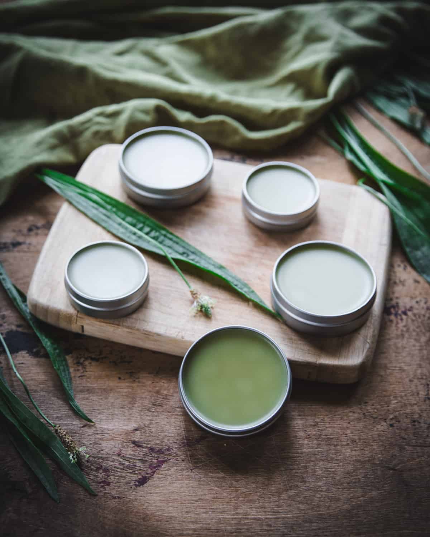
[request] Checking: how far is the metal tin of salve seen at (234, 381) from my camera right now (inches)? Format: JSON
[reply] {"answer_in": 17.9}
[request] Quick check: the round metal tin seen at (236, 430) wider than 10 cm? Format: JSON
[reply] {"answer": false}
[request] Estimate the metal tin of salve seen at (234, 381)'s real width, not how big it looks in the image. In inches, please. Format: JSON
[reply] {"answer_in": 2.6}
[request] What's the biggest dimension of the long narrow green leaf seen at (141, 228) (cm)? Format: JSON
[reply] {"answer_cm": 19.5}
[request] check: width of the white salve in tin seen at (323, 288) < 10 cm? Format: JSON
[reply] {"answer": true}
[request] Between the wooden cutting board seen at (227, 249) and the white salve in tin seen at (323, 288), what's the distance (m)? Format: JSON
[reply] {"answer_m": 0.077}
